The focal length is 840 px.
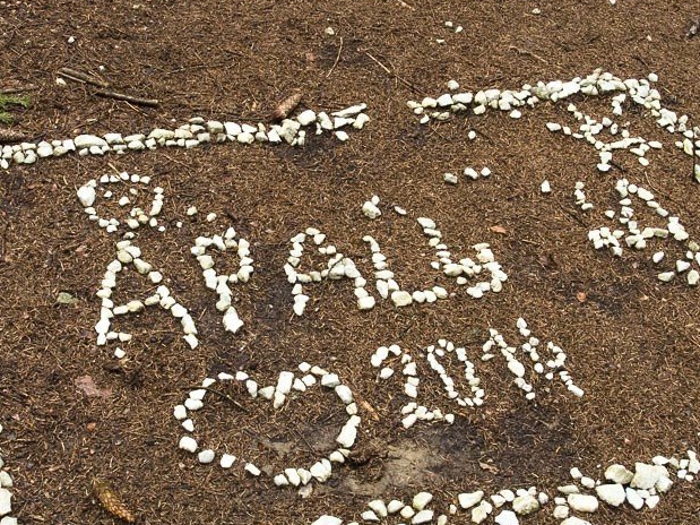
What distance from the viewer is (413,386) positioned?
3602mm

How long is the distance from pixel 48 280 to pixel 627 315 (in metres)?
2.66

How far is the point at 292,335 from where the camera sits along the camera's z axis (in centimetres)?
371

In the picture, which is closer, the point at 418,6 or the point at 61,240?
the point at 61,240

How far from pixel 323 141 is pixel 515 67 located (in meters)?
1.33

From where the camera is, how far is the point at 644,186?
4.57 meters

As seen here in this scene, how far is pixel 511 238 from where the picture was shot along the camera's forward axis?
4.23 metres

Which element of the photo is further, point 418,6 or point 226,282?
point 418,6

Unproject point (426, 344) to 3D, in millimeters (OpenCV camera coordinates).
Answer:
(339, 359, 3760)

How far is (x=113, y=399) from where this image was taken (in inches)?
133

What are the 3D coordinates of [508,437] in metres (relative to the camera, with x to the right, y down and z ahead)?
(0.65, 0.71, 3.52)

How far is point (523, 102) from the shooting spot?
482 centimetres

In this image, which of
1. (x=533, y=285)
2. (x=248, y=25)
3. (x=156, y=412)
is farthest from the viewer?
(x=248, y=25)

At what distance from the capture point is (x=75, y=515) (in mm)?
3044

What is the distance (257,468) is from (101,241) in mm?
1324

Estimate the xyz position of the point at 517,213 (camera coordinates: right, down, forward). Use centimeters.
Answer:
(86, -26, 434)

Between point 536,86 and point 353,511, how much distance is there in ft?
9.16

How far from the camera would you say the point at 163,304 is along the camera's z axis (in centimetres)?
371

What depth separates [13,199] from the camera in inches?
154

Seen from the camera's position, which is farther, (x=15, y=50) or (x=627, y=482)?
(x=15, y=50)

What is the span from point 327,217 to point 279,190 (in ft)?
0.92

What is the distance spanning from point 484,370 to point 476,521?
70cm

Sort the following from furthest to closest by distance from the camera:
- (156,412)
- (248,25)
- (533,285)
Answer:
(248,25), (533,285), (156,412)
